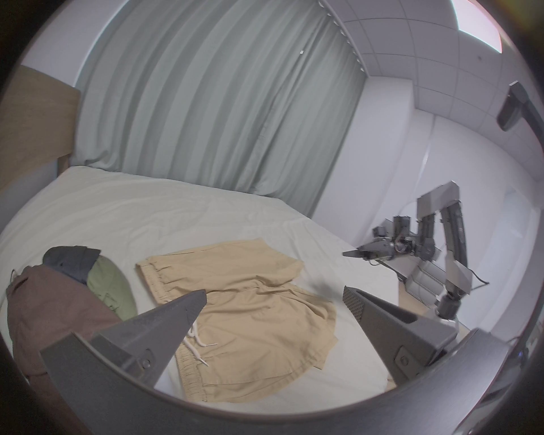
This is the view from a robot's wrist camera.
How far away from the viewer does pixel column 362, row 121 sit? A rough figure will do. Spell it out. One hundred seventy-four centimetres.
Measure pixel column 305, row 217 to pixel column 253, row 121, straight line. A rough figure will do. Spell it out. One hundred two centimetres.
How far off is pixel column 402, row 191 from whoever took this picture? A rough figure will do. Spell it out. One hundred eighty-eight centimetres.
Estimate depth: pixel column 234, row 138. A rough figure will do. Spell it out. One hundred twelve centimetres.
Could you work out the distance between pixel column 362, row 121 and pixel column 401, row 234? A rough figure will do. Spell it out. Two hundred twenty-nine centimetres.
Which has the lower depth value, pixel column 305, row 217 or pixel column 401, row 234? Pixel column 401, row 234.
